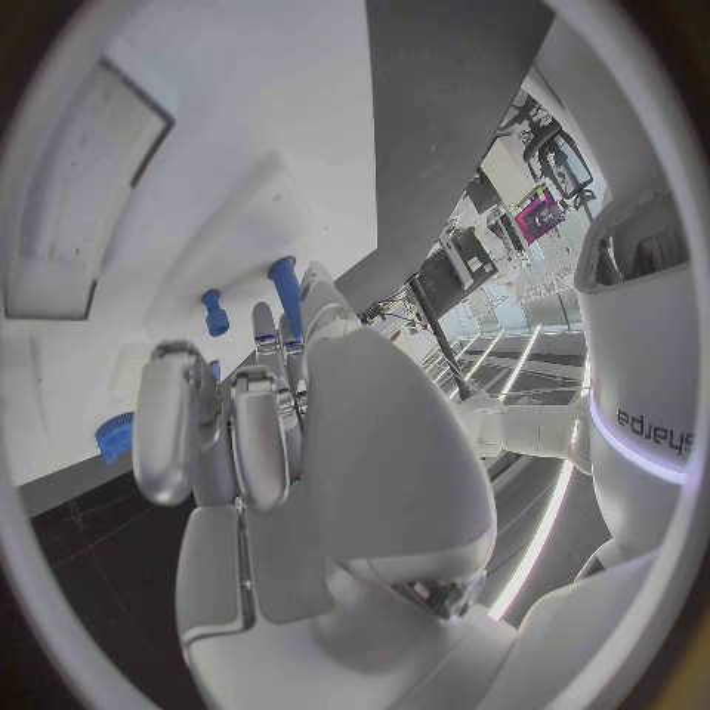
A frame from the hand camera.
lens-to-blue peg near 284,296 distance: 12.5 centimeters
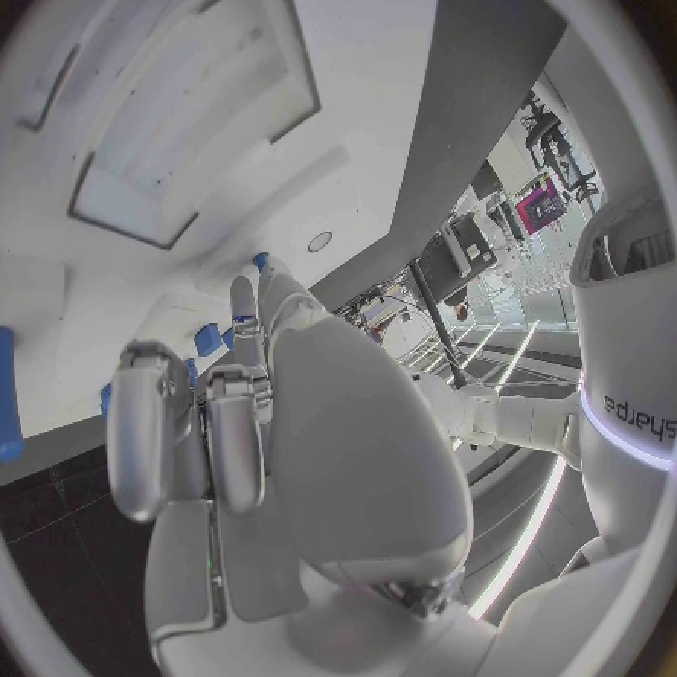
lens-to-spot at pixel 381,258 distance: 36.4 centimeters
